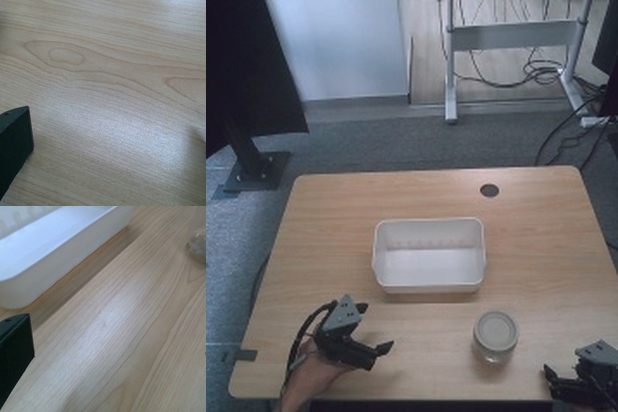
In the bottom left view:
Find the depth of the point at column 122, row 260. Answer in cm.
The camera is 23.3 centimetres from the point at column 122, row 260.

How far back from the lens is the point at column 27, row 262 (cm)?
Somewhere near 22.7 centimetres.

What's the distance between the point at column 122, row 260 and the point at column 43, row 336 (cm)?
roughly 13.2 centimetres

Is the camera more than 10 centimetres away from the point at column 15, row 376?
No.

